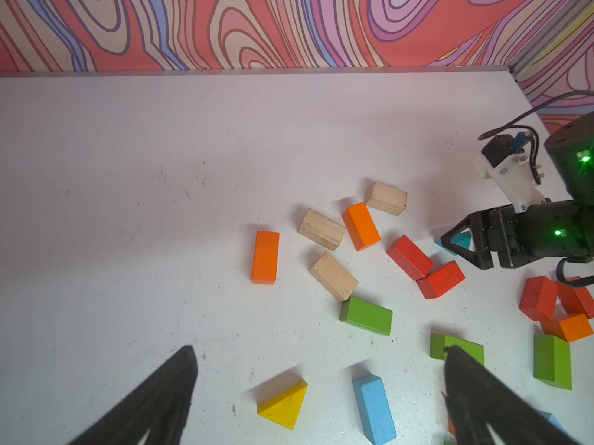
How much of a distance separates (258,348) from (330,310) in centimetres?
9.9

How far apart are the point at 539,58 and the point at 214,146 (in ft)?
2.74

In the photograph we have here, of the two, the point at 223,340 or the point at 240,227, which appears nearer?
the point at 223,340

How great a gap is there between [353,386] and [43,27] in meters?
0.60

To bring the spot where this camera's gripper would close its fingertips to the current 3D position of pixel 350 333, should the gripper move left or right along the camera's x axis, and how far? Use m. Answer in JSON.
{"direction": "right", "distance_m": 0.064}

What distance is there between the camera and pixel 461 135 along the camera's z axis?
1.610ft

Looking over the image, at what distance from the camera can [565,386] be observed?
317 millimetres

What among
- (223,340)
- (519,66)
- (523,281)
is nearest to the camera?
(223,340)

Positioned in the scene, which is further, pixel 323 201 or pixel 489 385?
pixel 323 201

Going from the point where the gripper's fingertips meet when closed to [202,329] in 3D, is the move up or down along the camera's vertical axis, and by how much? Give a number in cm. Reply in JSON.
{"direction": "down", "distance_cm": 6.9}

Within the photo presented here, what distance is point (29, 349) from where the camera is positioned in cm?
28.2

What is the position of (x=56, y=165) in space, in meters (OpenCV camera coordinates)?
(-0.310, -0.070, 0.350)

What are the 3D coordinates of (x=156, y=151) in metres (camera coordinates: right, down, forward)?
(-0.202, -0.097, 0.377)

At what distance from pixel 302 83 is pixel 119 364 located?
0.47 m

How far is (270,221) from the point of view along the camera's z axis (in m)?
0.36

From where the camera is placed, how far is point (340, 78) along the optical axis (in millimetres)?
492

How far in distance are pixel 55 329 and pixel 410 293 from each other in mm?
432

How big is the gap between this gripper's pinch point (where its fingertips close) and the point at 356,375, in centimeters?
26.3

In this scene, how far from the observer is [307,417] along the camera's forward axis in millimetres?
292

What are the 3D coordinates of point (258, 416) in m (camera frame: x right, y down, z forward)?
(-0.041, 0.203, 0.287)

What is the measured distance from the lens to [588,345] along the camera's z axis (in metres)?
0.37

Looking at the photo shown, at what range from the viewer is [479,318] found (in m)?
0.36

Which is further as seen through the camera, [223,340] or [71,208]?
[71,208]

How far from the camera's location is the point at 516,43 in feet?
1.90

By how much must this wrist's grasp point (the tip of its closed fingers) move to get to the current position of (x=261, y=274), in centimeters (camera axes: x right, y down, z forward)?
(-5.0, 1.1, 21.5)

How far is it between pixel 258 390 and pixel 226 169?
0.28 metres

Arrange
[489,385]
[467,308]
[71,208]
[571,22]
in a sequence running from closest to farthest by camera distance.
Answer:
[489,385] → [71,208] → [467,308] → [571,22]
